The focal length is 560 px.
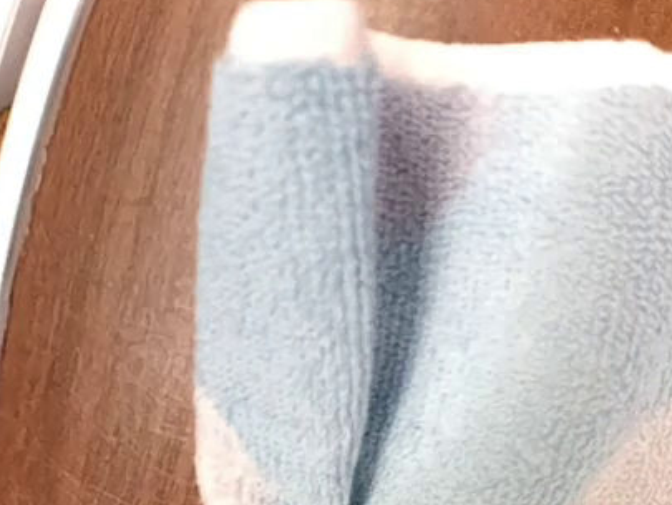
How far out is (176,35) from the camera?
9.4cm

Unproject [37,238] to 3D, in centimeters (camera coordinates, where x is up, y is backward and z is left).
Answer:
(0.3, -10.5, 6.1)

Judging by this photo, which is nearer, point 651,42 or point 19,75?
point 651,42

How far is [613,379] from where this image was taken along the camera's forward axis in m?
0.072

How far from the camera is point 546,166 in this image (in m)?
0.071

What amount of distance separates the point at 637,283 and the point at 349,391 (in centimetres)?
4.2

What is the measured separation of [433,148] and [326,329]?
0.088 ft

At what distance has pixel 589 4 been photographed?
0.079 metres

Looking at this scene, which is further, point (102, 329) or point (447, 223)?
point (102, 329)

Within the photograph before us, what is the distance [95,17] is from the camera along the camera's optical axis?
9.7 cm

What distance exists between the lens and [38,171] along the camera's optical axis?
0.337ft

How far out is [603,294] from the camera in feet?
0.234

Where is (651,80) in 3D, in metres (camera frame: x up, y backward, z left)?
(0.024, -0.069, -0.045)

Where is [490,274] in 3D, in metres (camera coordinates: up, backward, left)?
(-0.003, -0.072, -0.020)

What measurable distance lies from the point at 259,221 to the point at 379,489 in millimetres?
42

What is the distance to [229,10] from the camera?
91mm

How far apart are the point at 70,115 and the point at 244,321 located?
0.211ft

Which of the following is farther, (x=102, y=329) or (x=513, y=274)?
(x=102, y=329)

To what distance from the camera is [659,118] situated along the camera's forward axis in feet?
0.223

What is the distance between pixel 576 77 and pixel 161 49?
0.070 m

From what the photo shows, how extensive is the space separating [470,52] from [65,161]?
0.078 meters
